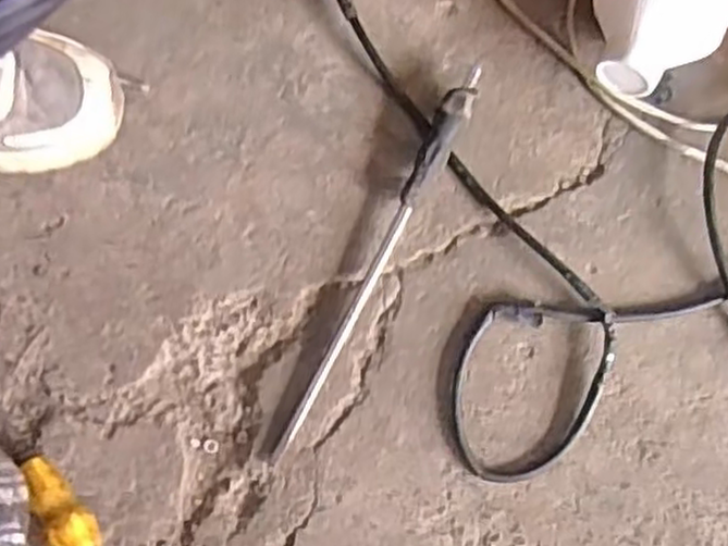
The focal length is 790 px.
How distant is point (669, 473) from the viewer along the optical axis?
1.845ft

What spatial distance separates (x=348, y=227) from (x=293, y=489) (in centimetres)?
19.7

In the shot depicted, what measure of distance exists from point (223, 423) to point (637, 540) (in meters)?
0.309

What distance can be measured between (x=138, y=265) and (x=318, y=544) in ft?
0.806

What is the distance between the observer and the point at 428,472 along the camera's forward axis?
1.876 ft

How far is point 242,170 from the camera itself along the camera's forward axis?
612 mm

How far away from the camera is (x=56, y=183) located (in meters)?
0.613

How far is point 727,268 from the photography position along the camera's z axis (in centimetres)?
58.3

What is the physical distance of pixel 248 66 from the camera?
0.626 metres

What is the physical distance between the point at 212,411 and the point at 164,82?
0.859 ft

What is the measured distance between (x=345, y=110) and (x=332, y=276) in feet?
0.430

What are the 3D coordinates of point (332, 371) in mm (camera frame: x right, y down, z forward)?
(-23, 73, 584)

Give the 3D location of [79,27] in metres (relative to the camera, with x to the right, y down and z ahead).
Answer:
(-0.229, -0.198, 0.639)

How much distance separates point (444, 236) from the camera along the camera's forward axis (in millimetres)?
600

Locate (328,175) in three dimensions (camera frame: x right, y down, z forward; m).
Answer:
(-0.027, -0.075, 0.607)

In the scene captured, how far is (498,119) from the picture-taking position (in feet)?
2.008

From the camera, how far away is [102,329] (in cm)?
60.1

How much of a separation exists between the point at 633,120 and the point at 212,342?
1.195 feet
